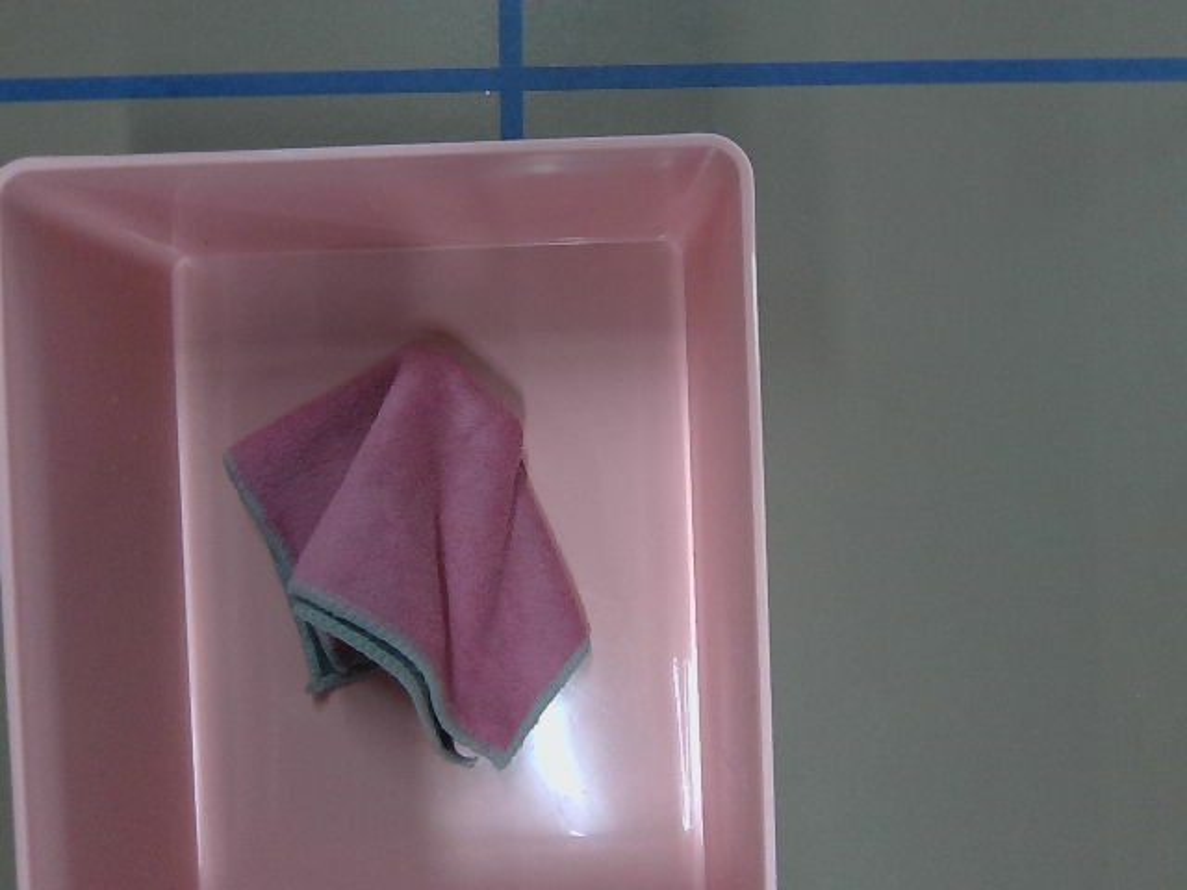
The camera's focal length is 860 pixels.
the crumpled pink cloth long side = 0.174 meters
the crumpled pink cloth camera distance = 0.327 meters
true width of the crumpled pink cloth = 0.111 meters
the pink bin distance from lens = 0.286 meters
